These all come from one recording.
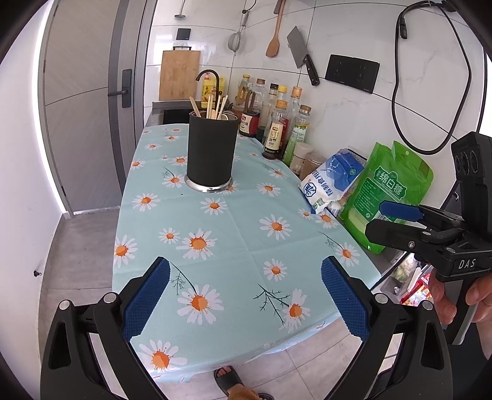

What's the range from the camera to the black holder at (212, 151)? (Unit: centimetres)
The z-distance from the camera to the black holder at (212, 151) is 37.0 centimeters.
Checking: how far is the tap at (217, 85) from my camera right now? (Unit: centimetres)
Measured from the camera, the tap at (217, 85) is 101.1 centimeters away.
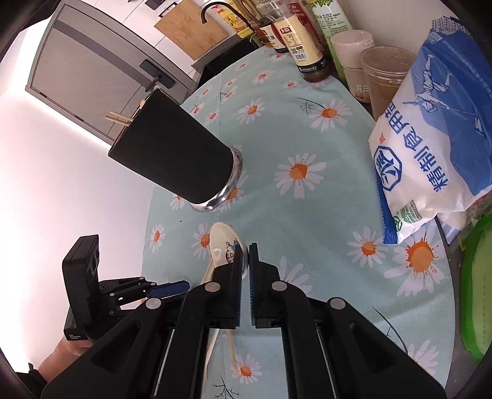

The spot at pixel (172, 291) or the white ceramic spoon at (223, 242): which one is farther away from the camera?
Comparing how far the spot at pixel (172, 291) and the white ceramic spoon at (223, 242) are from the camera, the farther is the spot at pixel (172, 291).
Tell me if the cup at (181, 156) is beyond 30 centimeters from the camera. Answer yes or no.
no
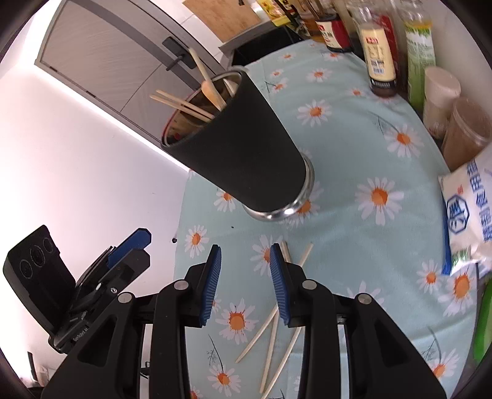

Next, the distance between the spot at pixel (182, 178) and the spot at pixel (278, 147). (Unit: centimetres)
distance from the spot at pixel (182, 178) to the spot at pixel (278, 147) is roughly 177.6 centimeters
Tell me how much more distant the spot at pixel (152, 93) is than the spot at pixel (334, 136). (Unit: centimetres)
Subtracting the depth of the spot at pixel (334, 136) from that of the spot at pixel (152, 93) gives 81.5 centimeters.
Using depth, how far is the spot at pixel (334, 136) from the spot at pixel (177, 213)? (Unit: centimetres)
distance from the spot at pixel (334, 136) to the spot at pixel (177, 213) is roughly 164.0 centimeters
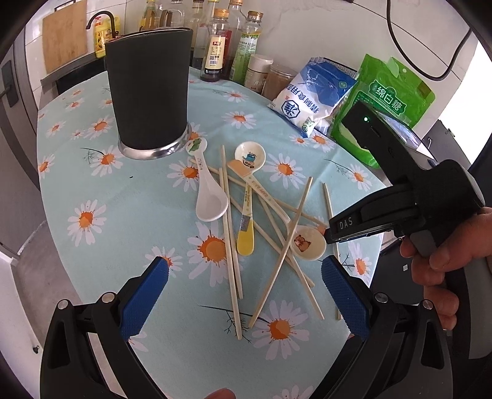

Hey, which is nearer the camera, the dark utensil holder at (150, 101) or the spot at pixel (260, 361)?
Of the spot at pixel (260, 361) and the dark utensil holder at (150, 101), the one nearer the lens is the spot at pixel (260, 361).
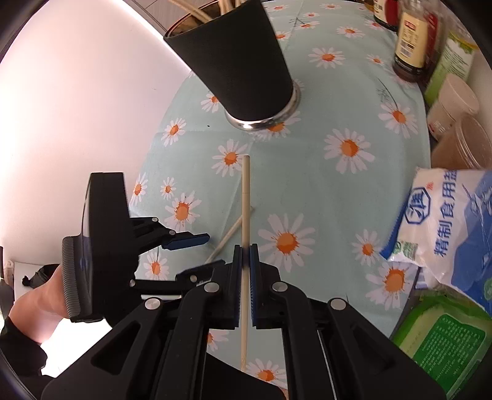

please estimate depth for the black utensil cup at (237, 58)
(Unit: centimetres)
The black utensil cup at (237, 58) is at a depth of 13.7 centimeters.
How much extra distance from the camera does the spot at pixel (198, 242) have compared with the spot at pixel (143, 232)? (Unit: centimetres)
The extra depth of the spot at pixel (198, 242) over the spot at pixel (143, 232) is 3.6 centimeters.
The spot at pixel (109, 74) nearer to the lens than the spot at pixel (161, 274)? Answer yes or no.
no
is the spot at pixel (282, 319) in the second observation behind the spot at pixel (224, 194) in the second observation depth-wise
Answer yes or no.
no
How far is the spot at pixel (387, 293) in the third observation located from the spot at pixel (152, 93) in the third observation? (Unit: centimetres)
The real-world distance between the spot at pixel (387, 293) in the third observation and the spot at pixel (152, 93) in the third observation is approximately 150.7 centimeters.
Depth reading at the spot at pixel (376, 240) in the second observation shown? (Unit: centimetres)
From the lens, the spot at pixel (376, 240) in the second observation shown is about 13.3 centimeters away.
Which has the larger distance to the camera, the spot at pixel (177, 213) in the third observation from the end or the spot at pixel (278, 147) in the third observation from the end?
Looking at the spot at pixel (177, 213) in the third observation from the end and the spot at pixel (278, 147) in the third observation from the end, the one further back is the spot at pixel (177, 213) in the third observation from the end.
